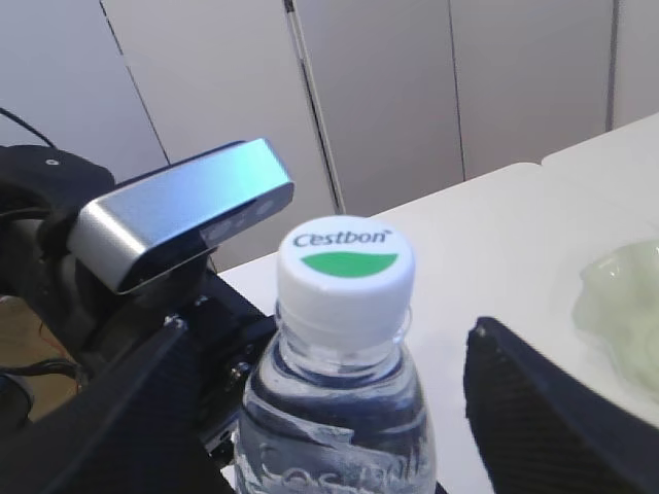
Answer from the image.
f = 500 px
left/right distance from the fingertips to the bottle @ (335, 421)
In centimeters, please. 0.2 cm to the right
Vertically, in the gripper's view, how far is the bottle @ (335, 421) from the jaws' center line? In centimeters, please. 2.3 cm down
